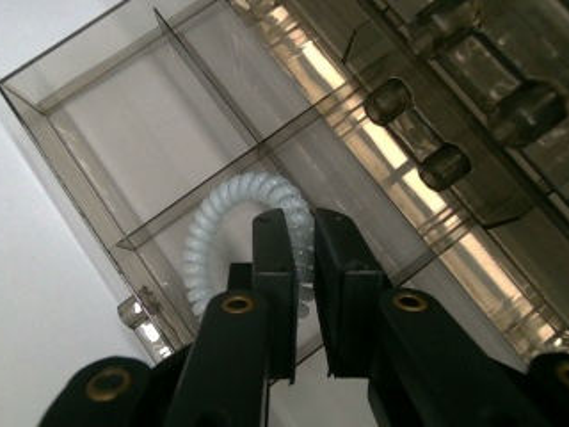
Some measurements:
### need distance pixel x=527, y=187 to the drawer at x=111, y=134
15.1 cm

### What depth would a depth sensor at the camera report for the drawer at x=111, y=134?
16.1 cm

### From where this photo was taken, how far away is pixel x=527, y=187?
10.0 cm

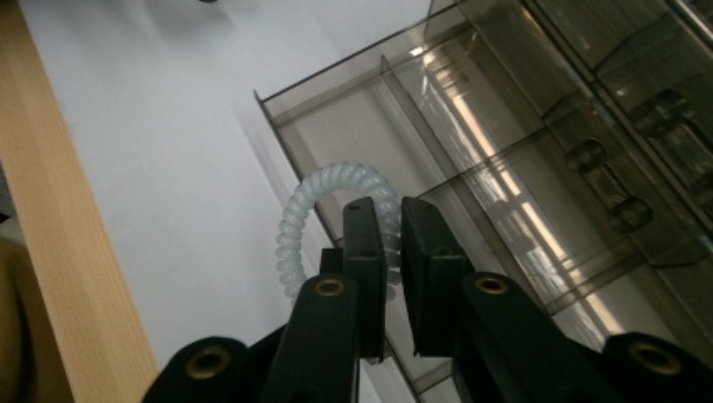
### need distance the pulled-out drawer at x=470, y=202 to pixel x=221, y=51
15.9 cm

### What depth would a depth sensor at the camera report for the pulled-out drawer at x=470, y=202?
18.3 cm

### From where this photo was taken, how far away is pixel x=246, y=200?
18.5 cm

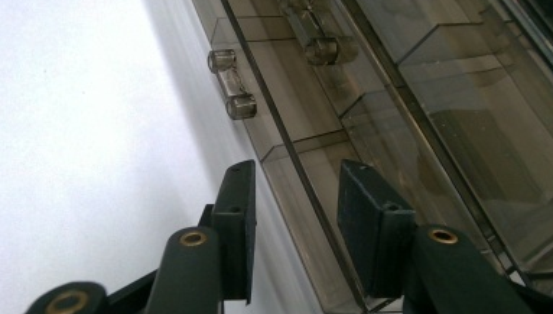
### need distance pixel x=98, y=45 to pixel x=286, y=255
13.1 cm

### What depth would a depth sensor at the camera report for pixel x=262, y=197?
14.7 cm

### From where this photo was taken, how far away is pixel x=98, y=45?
14.7 cm

